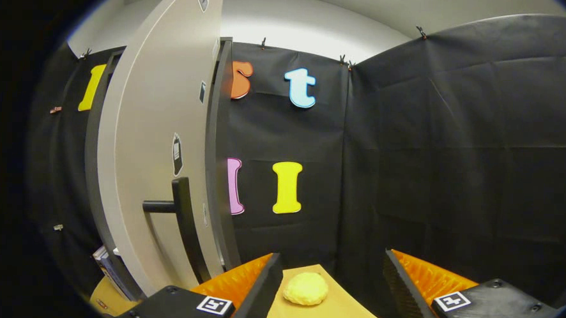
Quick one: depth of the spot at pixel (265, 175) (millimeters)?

838 mm

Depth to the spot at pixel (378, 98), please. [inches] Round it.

28 in

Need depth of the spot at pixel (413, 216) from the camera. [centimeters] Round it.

52 cm

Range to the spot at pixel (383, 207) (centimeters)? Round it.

65 cm

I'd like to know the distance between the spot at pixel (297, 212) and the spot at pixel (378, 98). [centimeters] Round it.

68 cm

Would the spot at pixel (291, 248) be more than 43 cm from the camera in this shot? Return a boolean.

true

